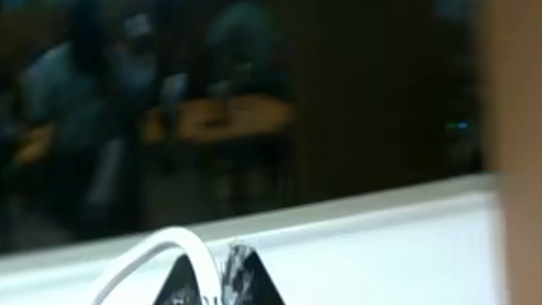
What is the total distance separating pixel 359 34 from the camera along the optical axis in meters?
1.181

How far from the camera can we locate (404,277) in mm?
867

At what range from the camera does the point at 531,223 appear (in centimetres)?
81.3

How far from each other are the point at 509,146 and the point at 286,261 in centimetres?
31.8

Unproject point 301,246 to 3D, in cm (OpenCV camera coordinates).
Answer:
(3.7, 11.8, 81.1)

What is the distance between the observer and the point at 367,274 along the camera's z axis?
0.849 metres

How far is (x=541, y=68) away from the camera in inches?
28.29

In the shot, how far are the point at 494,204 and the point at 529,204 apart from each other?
0.073 m

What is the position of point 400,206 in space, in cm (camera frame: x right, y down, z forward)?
(17.1, 7.0, 85.2)

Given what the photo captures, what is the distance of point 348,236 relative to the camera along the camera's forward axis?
82.9 cm

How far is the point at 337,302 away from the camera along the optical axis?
0.845 metres

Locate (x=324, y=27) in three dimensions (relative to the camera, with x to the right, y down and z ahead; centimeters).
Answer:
(10.1, -24.5, 118.2)

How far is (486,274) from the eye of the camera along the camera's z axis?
906 millimetres

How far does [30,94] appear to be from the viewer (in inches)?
46.19

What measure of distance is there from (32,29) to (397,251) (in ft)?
2.624
